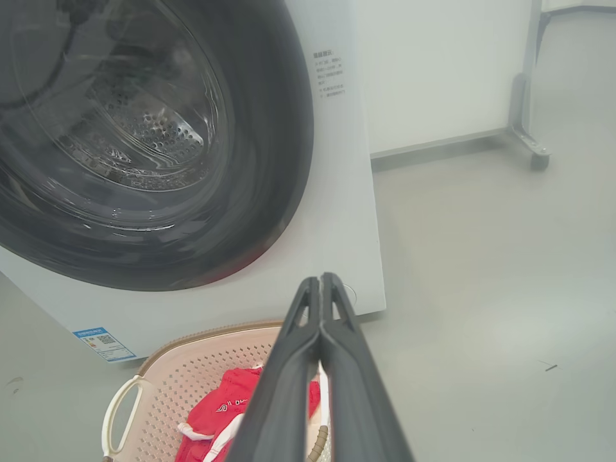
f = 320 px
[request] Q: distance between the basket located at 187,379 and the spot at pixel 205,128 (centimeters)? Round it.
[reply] It's about 40 cm.
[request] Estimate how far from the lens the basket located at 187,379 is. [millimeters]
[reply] The camera is 519 mm from the basket located at 187,379.
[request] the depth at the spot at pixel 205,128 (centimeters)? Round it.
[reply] It's 42 cm away.
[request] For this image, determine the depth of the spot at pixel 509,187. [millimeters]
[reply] The camera is 833 mm from the spot at pixel 509,187.
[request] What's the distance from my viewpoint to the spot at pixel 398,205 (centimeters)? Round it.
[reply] I'd estimate 90 cm.
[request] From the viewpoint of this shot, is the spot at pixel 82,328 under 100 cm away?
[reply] yes
